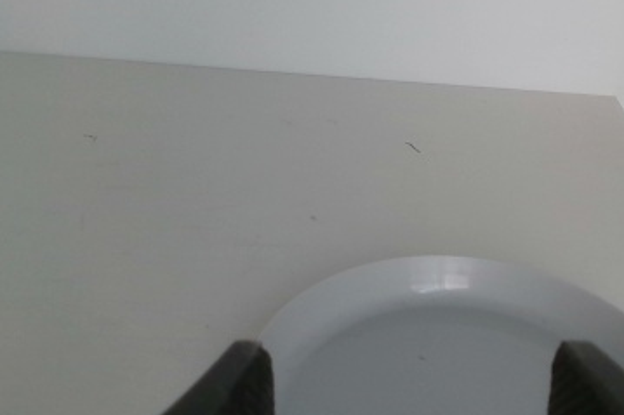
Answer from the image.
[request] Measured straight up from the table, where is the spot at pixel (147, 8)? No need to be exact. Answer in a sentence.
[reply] It's 46 millimetres up.
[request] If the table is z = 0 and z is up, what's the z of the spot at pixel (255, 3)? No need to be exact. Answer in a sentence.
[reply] It's 57 millimetres up.
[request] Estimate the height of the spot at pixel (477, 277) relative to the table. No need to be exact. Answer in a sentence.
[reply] Its height is 16 millimetres.
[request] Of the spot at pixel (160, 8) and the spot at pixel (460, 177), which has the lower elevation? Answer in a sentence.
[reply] It's the spot at pixel (460, 177).
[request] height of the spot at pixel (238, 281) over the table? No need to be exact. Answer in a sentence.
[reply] It's 0 millimetres up.
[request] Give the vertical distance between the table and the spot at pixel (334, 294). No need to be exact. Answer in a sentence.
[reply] Its height is 16 millimetres.
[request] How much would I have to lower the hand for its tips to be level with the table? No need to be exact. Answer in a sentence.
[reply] I'd estimate 161 millimetres.
